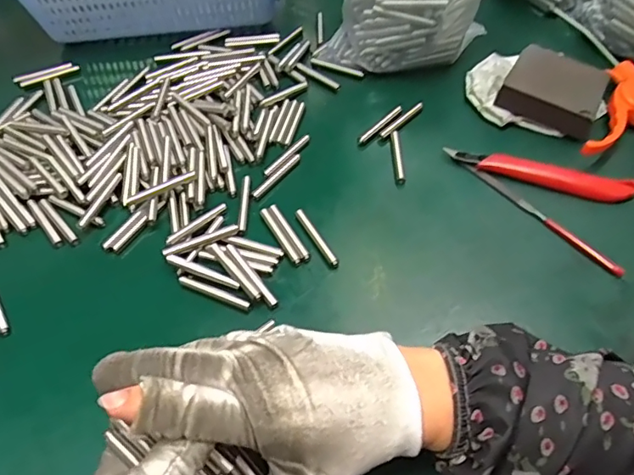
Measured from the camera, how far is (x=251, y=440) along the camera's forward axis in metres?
0.229

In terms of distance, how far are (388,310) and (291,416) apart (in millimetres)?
153

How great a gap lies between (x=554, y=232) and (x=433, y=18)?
0.218 meters

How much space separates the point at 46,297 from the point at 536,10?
57.7 centimetres

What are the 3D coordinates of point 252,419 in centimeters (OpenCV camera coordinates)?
(-2.9, 8.1, 22.7)

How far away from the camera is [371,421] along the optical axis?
0.243 metres

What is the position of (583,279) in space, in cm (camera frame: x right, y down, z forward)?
(19.6, 3.1, 37.8)

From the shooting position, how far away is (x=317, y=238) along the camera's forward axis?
0.398 metres

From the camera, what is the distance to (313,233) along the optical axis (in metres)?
0.401

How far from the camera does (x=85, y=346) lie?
0.364 m

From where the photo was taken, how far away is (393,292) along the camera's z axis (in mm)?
374

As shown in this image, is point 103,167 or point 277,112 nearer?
point 103,167

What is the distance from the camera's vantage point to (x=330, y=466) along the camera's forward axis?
0.806 feet

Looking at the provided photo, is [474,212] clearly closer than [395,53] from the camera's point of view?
Yes

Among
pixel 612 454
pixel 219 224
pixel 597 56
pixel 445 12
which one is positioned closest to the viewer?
pixel 612 454

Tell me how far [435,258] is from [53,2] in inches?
18.41

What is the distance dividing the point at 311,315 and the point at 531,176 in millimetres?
218

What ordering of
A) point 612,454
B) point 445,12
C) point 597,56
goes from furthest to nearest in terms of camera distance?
1. point 597,56
2. point 445,12
3. point 612,454

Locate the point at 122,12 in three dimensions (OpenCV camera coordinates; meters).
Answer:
(-0.211, -0.244, 0.557)

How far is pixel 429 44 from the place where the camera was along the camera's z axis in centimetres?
48.6

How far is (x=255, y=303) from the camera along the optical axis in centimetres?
36.2

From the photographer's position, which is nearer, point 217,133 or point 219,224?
point 219,224

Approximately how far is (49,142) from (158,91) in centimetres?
11.3
